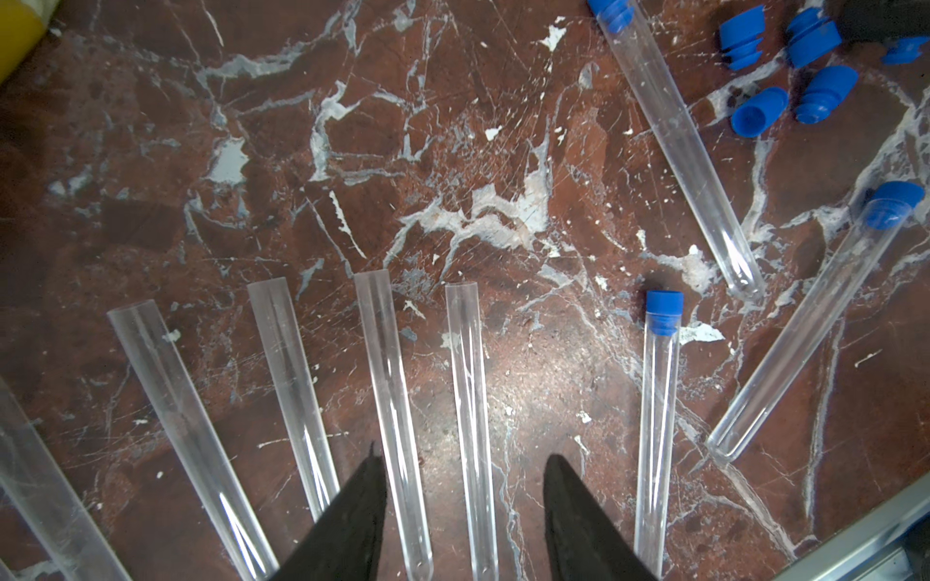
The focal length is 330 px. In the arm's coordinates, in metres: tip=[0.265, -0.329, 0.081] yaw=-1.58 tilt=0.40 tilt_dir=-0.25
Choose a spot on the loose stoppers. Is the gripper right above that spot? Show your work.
Loose stoppers: at (760, 110)
Going straight down, the gripper lands at: (449, 385)
Offset right in the image ≈ 0.143 m
Offset up in the image ≈ 0.123 m
Image right, in the arm's axes = (cos(yaw), sin(yaw)) = (cos(-1.58), sin(-1.58)) = (-0.009, -1.000)
Image up, in the arm's axes = (-sin(yaw), cos(yaw)) = (1.000, -0.009)
Move = offset right · image right + offset up · image up = 0.143 · (-0.009, -1.000) + 0.123 · (1.000, -0.009) = (0.122, -0.144) m
New position = tip + move = (0.265, -0.329) + (0.122, -0.144) = (0.387, -0.473) m
Distance to move = √(0.122² + (-0.144)²) = 0.189 m
Lined up (within 0.02 m)? 0.189 ≥ 0.02, so no
